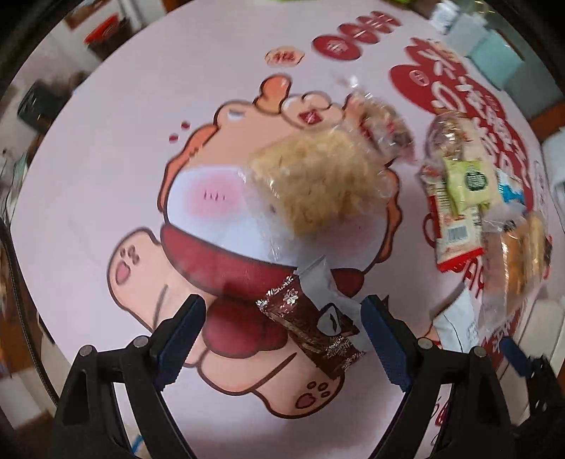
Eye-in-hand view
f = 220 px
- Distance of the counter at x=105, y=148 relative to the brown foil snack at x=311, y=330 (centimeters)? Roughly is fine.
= 24
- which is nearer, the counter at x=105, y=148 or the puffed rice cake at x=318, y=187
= puffed rice cake
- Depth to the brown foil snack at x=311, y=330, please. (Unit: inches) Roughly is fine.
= 5
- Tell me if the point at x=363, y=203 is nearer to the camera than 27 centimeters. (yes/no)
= Yes
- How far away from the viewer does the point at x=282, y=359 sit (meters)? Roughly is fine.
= 0.13
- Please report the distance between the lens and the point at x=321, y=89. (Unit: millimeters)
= 163
